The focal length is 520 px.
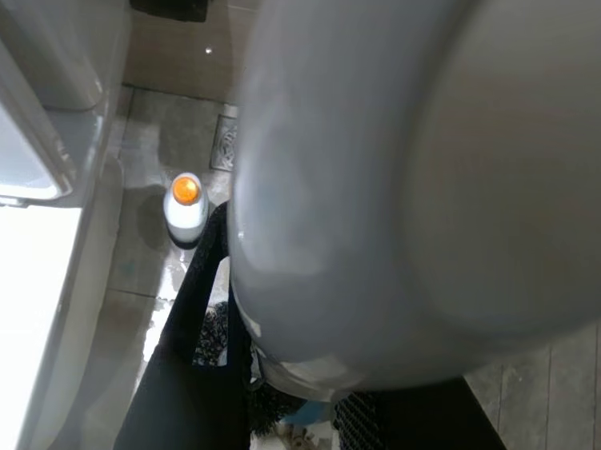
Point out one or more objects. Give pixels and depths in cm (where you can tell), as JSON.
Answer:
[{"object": "pale handle", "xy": [444, 154]}, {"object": "orange cap", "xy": [186, 197], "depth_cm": 60.7}]

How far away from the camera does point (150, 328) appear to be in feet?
2.693

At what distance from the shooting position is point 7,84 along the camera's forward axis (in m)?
0.279

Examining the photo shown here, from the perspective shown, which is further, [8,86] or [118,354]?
[118,354]

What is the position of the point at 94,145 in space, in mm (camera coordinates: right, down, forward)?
(-183, -71, 442)

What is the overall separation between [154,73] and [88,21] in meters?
0.471

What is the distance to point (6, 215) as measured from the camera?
424 mm

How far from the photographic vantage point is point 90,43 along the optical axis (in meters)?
0.380

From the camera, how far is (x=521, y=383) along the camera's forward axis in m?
0.881

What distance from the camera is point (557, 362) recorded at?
902 mm

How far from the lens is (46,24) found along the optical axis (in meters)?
0.294

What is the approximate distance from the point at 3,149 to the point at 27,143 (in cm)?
2.2

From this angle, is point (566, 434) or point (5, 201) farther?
point (566, 434)

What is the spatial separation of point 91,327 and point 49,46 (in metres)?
0.579

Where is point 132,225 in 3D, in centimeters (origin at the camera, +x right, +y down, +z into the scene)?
(-28.6, 0.1, 85.4)

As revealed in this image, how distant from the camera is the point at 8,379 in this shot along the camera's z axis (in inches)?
16.25

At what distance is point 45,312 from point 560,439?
2.699 feet

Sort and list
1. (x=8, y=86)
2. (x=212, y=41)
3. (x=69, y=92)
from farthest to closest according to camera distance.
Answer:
(x=212, y=41), (x=69, y=92), (x=8, y=86)
